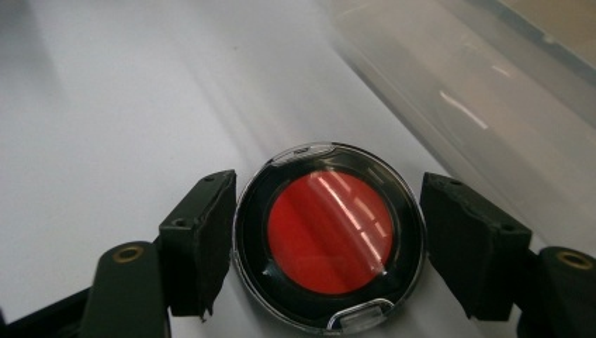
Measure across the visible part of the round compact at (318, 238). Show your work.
Real span ≈ 5.2 cm
Opposite edges: (234, 238), (423, 238)
Span in pixels = 423 - 234 = 189 px
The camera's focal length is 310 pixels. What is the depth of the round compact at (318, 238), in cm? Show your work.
Depth = focal length × real span / span in pixels = 310 × 5.2 / 189 = 8.5 cm
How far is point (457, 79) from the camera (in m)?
0.139
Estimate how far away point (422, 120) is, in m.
0.130
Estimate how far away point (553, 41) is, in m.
0.148
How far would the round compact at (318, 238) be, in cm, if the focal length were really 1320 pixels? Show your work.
Depth = focal length × real span / span in pixels = 1320 × 5.2 / 189 = 36.3 cm
